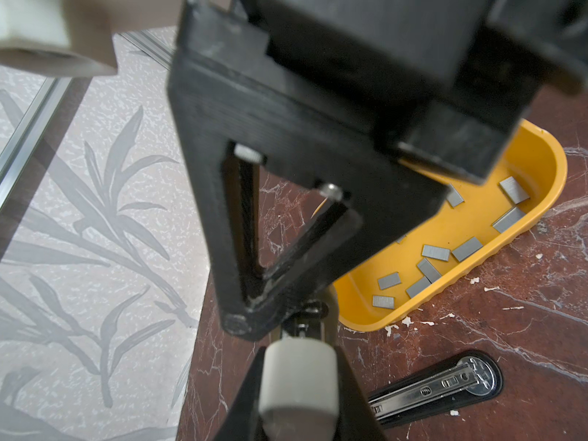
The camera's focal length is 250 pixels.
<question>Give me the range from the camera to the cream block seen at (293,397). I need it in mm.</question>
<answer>62 millimetres.</answer>
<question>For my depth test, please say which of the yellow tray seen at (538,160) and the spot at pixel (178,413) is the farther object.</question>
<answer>The spot at pixel (178,413).</answer>
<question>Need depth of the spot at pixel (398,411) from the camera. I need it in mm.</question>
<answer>238 millimetres.</answer>
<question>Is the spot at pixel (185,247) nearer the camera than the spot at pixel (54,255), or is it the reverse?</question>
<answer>The spot at pixel (54,255).</answer>
